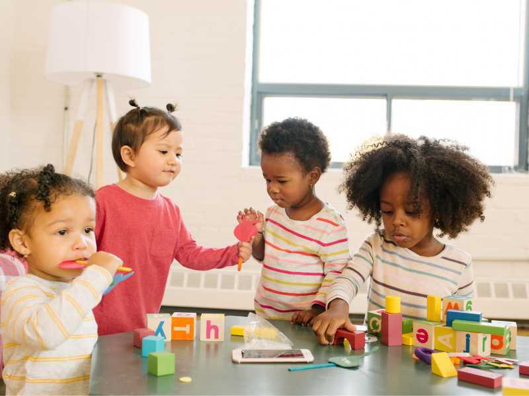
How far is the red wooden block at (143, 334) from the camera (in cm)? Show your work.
Edge pixels: (133, 333), (154, 333)
Physical size ≈ 4.2 cm
Apparent size = 154 - 133 = 21 px
Focal length ≈ 540 px
Depth = focal length · physical size / apparent size = 540 · 4.2 / 21 = 108.0 cm
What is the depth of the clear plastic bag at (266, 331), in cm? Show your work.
Edge pixels: (243, 343), (293, 343)
Physical size ≈ 10.3 cm
Apparent size = 293 - 243 = 50 px
Depth = focal length · physical size / apparent size = 540 · 10.3 / 50 = 111.2 cm
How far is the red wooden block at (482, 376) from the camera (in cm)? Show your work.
Edge pixels: (457, 372), (502, 382)
Physical size ≈ 7.5 cm
Apparent size = √((502 - 457)² + (382 - 372)²) = 46 px
Depth = focal length · physical size / apparent size = 540 · 7.5 / 46 = 88.0 cm
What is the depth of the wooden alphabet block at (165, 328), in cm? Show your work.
Edge pixels: (166, 313), (166, 341)
Physical size ≈ 5.9 cm
Apparent size = 341 - 313 = 28 px
Depth = focal length · physical size / apparent size = 540 · 5.9 / 28 = 113.8 cm
